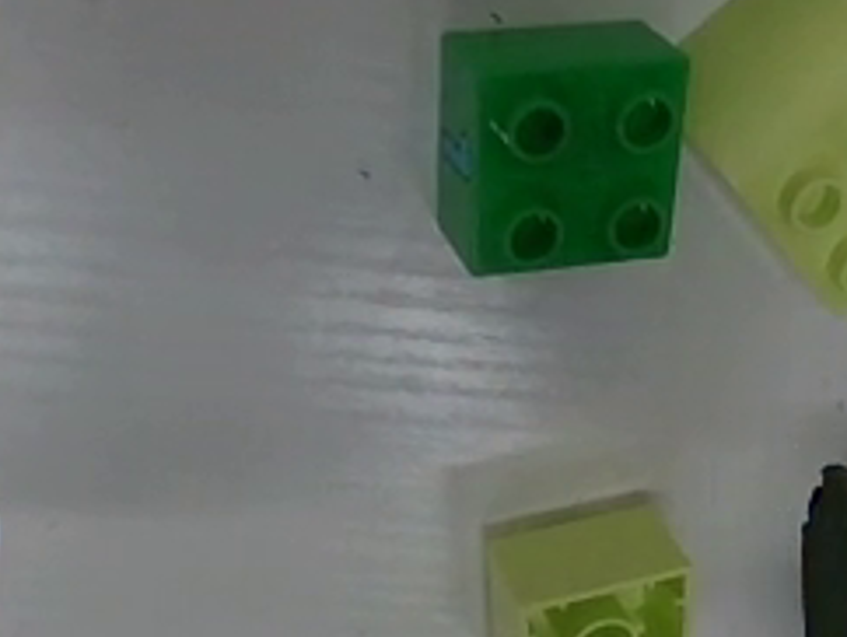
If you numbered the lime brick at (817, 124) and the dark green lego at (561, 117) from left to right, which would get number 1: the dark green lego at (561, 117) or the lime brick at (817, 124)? the dark green lego
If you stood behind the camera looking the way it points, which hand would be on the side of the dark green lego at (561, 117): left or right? right
